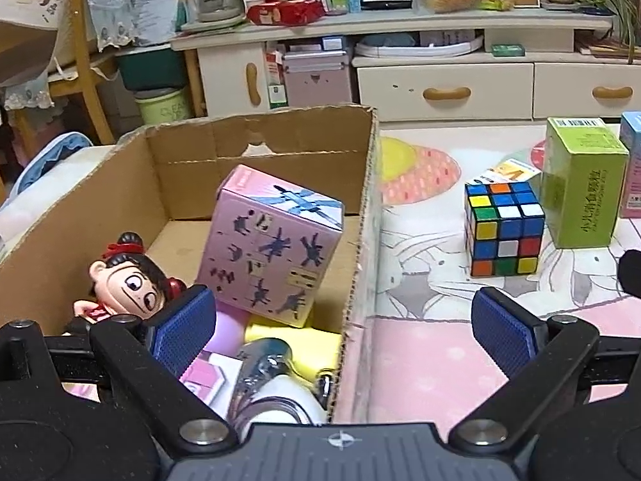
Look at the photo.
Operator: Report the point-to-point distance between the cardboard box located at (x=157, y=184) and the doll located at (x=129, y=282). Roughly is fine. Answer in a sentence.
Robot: The distance separating the cardboard box located at (x=157, y=184) and the doll located at (x=129, y=282) is roughly 14 cm.
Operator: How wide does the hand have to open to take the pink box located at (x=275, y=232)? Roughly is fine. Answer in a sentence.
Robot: To grasp the pink box located at (x=275, y=232), the gripper must open about 6 cm.
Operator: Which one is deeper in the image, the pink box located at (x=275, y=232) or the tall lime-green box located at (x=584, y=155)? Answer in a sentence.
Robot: Of the two, the tall lime-green box located at (x=584, y=155) and the pink box located at (x=275, y=232), the farther is the tall lime-green box.
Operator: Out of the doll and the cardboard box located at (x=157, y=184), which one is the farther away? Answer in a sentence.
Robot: Of the two, the doll and the cardboard box located at (x=157, y=184), the farther is the cardboard box.
